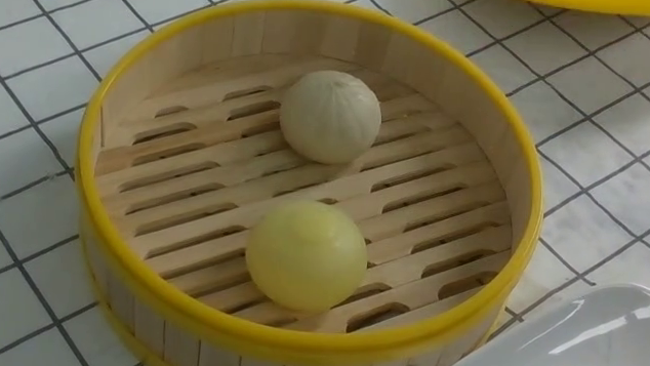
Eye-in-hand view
(1) Give me the depth of point x=222, y=247. Answer in a sentence.
Solution: Point x=222, y=247 sits 0.448 m from the camera.
(2) How far from the camera would you say point x=225, y=191 is? Answer in a sentence.
Solution: Point x=225, y=191 appears at a camera distance of 0.471 m.
(3) Pick the farther one: point x=278, y=335 or point x=170, y=234. Answer in a sentence.
Solution: Given point x=278, y=335 and point x=170, y=234, the farther one from the lens is point x=170, y=234.
